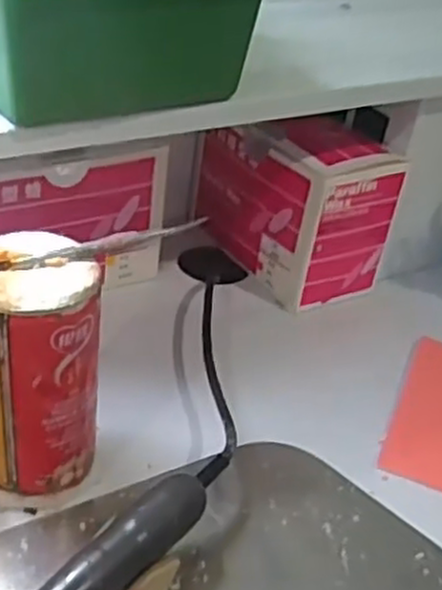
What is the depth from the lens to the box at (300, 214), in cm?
57.9
